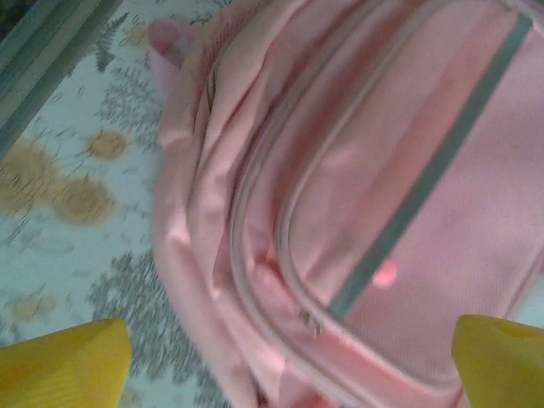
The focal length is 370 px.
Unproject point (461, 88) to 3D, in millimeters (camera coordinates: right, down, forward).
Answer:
(104, -63, 194)

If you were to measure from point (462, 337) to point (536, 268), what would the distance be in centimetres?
16.5

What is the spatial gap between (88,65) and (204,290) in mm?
167

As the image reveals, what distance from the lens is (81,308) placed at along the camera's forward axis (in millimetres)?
219

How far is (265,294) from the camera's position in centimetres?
19.4

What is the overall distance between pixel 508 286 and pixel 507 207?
0.046m

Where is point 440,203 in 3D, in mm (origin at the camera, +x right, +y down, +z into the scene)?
(93, -1, 199)

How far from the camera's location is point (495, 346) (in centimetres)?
7.5

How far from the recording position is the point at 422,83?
19.3 centimetres

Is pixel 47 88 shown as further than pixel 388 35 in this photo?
Yes

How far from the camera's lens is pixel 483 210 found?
20.2 centimetres

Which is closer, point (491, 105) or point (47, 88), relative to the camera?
point (491, 105)

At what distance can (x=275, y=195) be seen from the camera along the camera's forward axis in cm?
19.5

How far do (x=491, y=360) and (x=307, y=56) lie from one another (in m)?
0.179

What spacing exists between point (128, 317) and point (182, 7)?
21.9 centimetres

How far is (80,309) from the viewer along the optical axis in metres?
0.219

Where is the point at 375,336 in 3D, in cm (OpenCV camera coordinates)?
(5.4, 6.9, 18.9)

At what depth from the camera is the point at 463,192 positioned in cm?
20.1

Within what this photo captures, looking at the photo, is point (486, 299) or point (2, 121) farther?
point (2, 121)

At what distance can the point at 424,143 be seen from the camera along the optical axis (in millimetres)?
186

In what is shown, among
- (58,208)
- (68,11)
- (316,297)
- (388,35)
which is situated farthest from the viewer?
(68,11)

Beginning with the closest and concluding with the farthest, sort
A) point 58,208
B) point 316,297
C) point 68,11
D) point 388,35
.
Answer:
point 316,297
point 388,35
point 58,208
point 68,11
